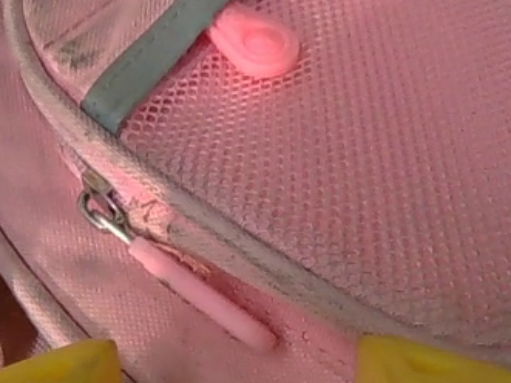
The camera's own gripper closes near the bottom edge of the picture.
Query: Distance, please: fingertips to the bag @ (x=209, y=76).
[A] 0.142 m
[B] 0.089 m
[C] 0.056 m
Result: C
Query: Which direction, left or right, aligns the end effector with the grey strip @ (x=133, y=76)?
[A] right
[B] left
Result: B
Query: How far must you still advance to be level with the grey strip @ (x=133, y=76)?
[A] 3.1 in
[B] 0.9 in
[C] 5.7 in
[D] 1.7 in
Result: D
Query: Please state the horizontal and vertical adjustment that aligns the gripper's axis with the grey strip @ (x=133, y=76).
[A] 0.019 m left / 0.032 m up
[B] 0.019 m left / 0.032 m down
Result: A
